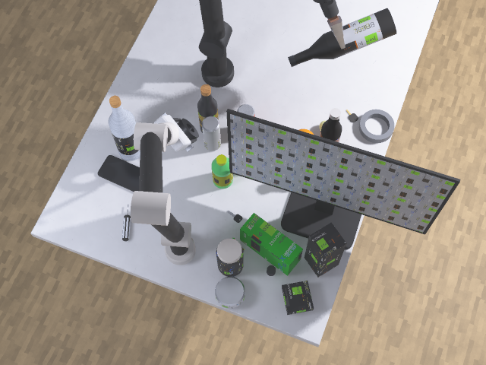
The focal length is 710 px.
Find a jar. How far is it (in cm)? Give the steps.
Position in the image: (230, 257)
Opposite edges: (216, 257), (243, 257)
Span in pixels = 243 - 216 = 27 px
Real span ≈ 7.3 cm
Depth = focal length × real span / span in pixels = 710 × 7.3 / 27 = 192.0 cm
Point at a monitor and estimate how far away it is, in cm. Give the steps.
Position in the image: (334, 179)
Opposite edges: (229, 162), (431, 223)
Span in pixels = √((431 - 229)² + (223 - 162)²) = 211 px
Real span ≈ 57.5 cm
Depth = focal length × real span / span in pixels = 710 × 57.5 / 211 = 193.5 cm
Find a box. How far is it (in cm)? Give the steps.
Position in the image: (270, 244)
Opposite edges: (244, 224), (296, 263)
Span in pixels = √((296 - 244)² + (263 - 224)²) = 65 px
Real span ≈ 18.3 cm
Depth = focal length × real span / span in pixels = 710 × 18.3 / 65 = 199.9 cm
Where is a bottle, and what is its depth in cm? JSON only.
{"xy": [222, 172], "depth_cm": 207.2}
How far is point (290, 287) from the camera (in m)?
2.014
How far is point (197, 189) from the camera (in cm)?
216.7
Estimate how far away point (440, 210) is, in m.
1.830
